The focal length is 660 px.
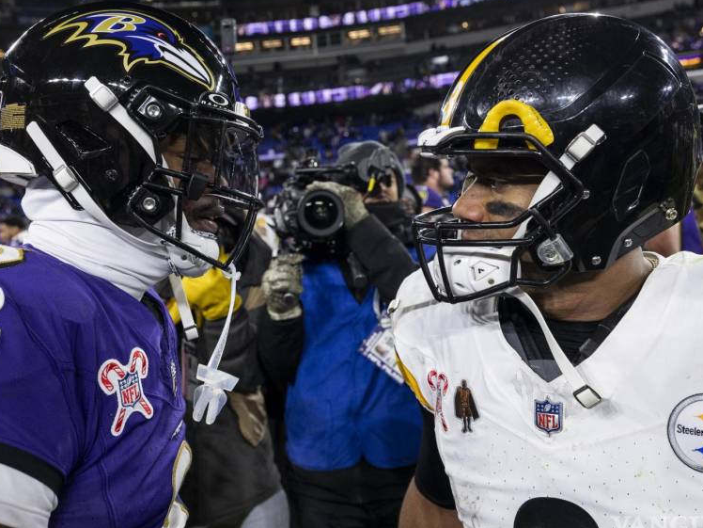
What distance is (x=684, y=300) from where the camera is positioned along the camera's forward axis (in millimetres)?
1348

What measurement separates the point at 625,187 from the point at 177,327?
1525 mm

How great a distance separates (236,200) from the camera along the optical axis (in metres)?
1.47

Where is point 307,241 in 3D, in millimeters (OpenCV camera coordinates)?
(-179, -91, 2664)

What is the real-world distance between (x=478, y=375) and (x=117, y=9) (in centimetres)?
115

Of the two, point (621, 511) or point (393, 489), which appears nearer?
point (621, 511)

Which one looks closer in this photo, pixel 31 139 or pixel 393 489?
pixel 31 139

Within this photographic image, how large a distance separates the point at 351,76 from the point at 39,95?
1437 inches

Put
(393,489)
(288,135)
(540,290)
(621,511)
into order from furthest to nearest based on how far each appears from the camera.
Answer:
1. (288,135)
2. (393,489)
3. (540,290)
4. (621,511)

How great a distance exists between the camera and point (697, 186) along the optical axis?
3.02m

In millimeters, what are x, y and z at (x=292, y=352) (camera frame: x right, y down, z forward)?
(-240, 358, 2662)

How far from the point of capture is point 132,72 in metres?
1.36

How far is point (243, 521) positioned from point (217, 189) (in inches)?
60.8

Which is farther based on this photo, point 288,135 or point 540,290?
point 288,135

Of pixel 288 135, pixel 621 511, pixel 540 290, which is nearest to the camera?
pixel 621 511

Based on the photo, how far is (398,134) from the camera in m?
31.0

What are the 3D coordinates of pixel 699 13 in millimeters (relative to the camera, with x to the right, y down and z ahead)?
(15515, -11171, 30264)

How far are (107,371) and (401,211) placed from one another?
6.54 ft

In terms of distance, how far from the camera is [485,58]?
4.94 ft

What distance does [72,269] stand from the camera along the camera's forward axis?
128 centimetres

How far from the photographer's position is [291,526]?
10.5ft

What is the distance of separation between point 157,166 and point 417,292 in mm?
721

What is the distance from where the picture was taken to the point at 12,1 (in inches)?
1423
